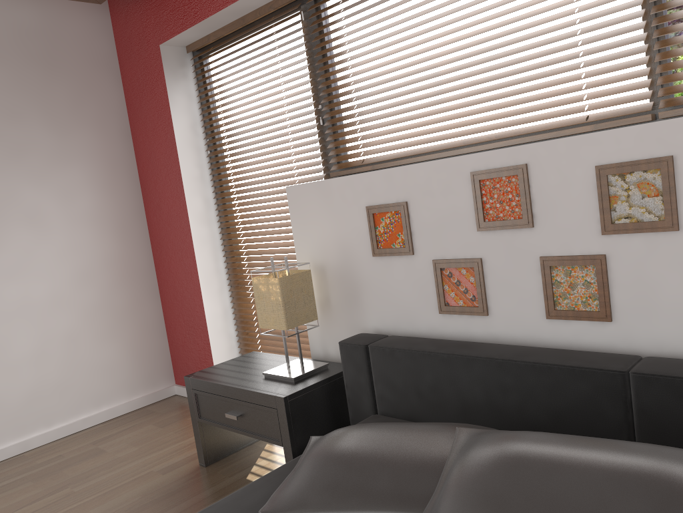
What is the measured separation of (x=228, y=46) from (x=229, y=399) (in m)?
1.90

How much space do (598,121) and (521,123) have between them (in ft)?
0.85

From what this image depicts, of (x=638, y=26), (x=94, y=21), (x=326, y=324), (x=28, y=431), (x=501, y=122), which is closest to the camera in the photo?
(x=638, y=26)

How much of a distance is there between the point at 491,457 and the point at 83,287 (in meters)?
2.87

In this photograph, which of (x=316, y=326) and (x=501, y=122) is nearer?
(x=501, y=122)

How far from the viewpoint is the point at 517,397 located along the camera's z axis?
1792mm

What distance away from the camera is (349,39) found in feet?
8.80

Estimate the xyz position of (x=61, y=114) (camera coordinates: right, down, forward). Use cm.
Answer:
(-162, -82, 341)

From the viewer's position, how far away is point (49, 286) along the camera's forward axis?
3.34 metres

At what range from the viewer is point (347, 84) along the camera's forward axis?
2.66 m

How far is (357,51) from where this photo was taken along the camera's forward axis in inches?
105

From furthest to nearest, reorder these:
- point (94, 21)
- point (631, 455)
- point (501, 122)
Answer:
point (94, 21), point (501, 122), point (631, 455)

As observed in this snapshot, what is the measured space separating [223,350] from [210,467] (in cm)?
98

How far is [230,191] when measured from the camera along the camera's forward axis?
350 centimetres

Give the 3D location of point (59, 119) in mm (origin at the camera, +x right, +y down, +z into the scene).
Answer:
(-1626, -785, 3405)

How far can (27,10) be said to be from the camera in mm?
3299

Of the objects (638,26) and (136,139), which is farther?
(136,139)

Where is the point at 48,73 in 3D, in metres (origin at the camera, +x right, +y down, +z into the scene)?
(-1.67, -1.04, 3.37)

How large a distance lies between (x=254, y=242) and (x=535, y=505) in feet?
7.82

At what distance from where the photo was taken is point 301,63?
9.57 ft

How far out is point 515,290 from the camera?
1943 mm

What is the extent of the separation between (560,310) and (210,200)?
229 centimetres

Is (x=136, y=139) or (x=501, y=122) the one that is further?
(x=136, y=139)
